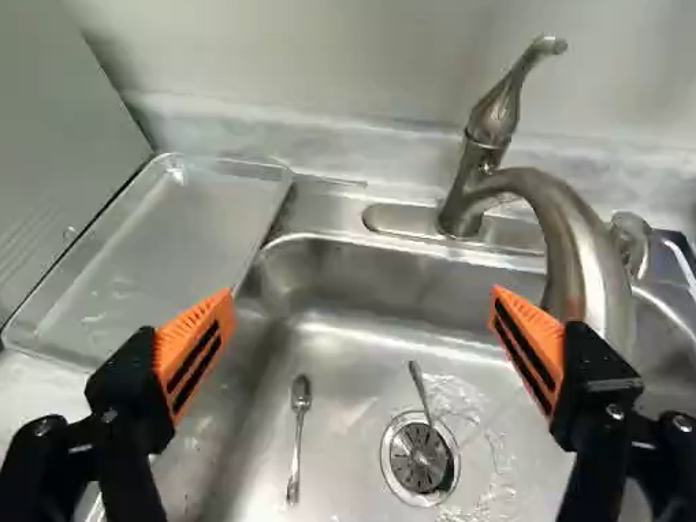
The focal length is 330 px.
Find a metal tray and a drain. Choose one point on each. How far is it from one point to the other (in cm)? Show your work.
Metal tray: pixel (178, 235), depth ~ 45.2 cm
Drain: pixel (419, 454), depth ~ 47.3 cm
Difference in the image plane ~ 46.7 cm
Depth difference = 47.3 - 45.2 = 2.1 cm
Distance = sqrt(difference in the image plane**2 + depth difference**2) = sqrt(46.7**2 + 2.1**2) = 46.7 cm
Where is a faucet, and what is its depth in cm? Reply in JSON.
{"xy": [588, 282], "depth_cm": 18.8}
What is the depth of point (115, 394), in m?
0.103
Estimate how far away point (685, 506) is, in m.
0.079
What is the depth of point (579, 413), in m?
0.110
